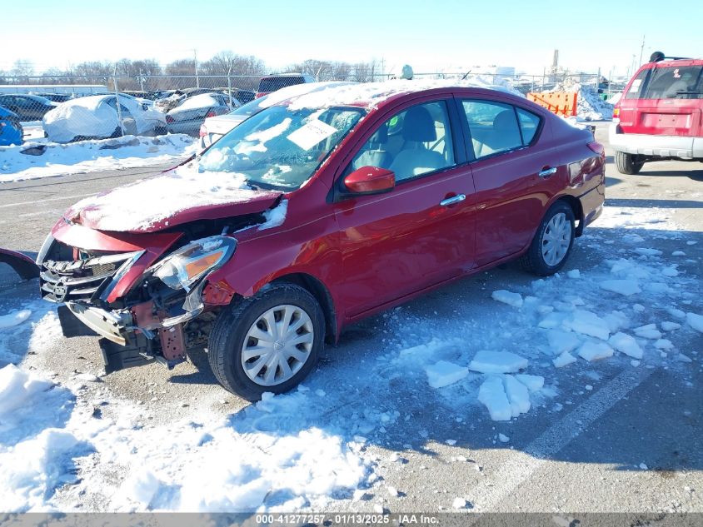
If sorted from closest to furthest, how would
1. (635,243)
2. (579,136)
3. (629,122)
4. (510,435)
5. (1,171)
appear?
(510,435)
(579,136)
(635,243)
(629,122)
(1,171)

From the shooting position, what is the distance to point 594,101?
29.5 meters

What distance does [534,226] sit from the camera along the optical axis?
4837 millimetres

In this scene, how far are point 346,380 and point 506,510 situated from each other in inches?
51.8

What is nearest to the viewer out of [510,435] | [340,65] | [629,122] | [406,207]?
[510,435]

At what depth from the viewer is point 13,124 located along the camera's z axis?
16.0 m

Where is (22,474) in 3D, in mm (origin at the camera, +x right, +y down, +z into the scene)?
(-1556, 998, 2682)

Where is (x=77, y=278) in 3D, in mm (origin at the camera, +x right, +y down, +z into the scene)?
(-1585, 87, 3282)

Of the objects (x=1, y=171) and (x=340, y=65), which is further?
(x=340, y=65)

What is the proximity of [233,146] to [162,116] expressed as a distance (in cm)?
1426

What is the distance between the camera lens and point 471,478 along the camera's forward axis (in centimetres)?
273

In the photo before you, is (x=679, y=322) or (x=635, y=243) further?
(x=635, y=243)

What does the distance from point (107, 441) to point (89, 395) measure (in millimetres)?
563

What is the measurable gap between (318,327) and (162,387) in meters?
1.05

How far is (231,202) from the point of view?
3246 mm

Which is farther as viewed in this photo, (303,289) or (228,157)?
(228,157)

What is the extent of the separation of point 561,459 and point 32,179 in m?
11.8

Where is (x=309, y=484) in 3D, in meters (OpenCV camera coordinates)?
(-0.20, 1.04, 2.65)

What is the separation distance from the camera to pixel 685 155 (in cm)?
883

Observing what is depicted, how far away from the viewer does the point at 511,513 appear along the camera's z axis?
2.50 meters

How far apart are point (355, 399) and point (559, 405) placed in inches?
46.5

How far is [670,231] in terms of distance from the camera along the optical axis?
668 centimetres

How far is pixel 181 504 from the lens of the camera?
8.24 ft
